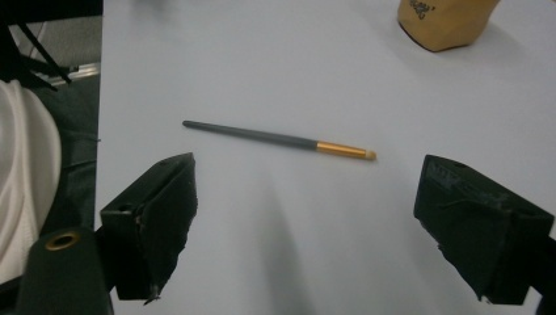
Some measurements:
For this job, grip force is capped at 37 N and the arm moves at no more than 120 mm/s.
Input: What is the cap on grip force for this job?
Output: 37 N
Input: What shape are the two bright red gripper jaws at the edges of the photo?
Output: The jaws are black, not red.
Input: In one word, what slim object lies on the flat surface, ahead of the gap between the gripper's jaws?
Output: Brush
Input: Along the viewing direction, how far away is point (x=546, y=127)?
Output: around 22.2 centimetres
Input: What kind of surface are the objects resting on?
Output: They are resting on a plain, pale white tabletop.
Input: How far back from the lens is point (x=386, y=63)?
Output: around 27.2 centimetres
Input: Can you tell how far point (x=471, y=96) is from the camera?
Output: around 24.4 centimetres
